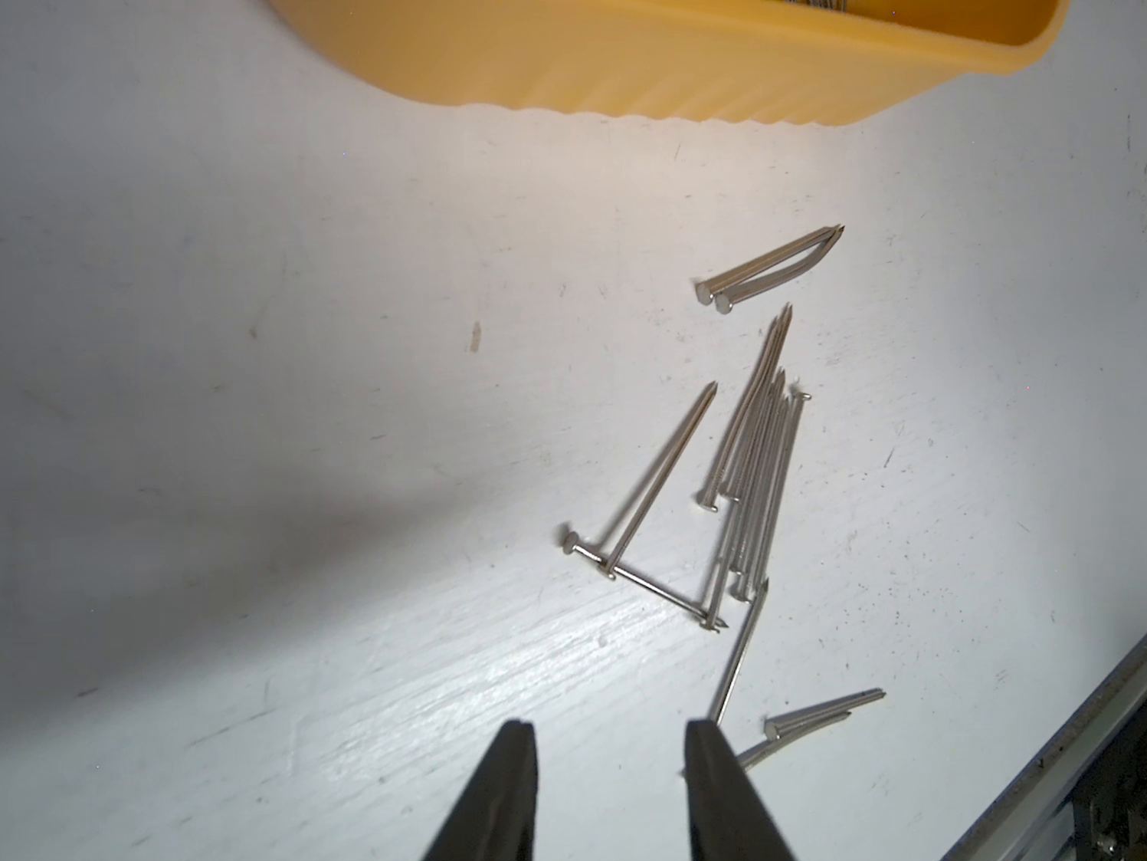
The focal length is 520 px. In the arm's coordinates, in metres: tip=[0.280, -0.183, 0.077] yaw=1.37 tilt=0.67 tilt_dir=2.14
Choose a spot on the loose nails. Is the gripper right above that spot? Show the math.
Loose nails: at (757, 478)
Going straight down, the gripper lands at: (509, 629)
Error right in the image ≈ 0.094 m
Error up in the image ≈ 0.038 m
Image right, in the arm's axes = (cos(yaw), sin(yaw)) = (cos(1.37), sin(1.37)) = (0.199, 0.980)
Image up, in the arm's axes = (-sin(yaw), cos(yaw)) = (-0.980, 0.199)
Move = error right × image right + error up × image up = 0.094 × (0.199, 0.980) + 0.038 × (-0.980, 0.199) = (-0.019, 0.100) m
New position = tip + move = (0.280, -0.183) + (-0.019, 0.100) = (0.261, -0.083) m
Length of the move = √((-0.019)² + 0.100²) = 0.102 m
Lined up (within 0.02 m)? 0.102 ≥ 0.02, so no
